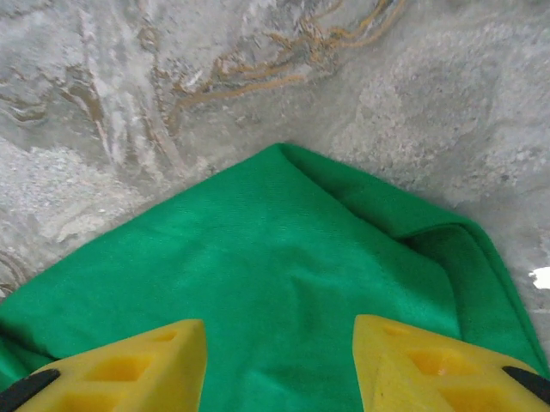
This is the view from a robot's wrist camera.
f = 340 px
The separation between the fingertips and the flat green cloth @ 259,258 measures 0.049 metres.
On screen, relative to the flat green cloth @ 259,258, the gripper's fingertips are lower.
